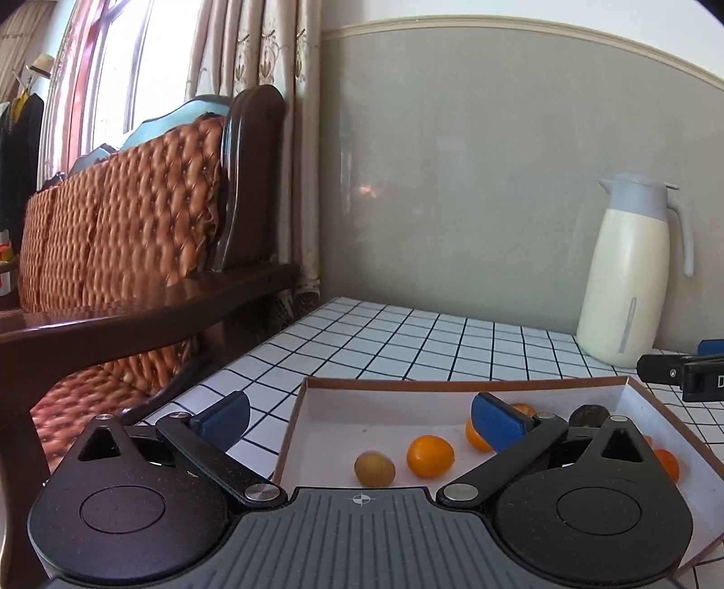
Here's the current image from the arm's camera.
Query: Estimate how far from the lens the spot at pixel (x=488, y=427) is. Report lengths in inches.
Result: Roughly 5 in from the viewpoint.
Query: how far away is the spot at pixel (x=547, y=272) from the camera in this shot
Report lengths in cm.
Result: I'd estimate 53 cm.
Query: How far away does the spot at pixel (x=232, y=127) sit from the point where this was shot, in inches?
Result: Its depth is about 19 in.
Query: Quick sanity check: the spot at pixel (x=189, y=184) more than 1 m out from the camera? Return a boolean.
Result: false
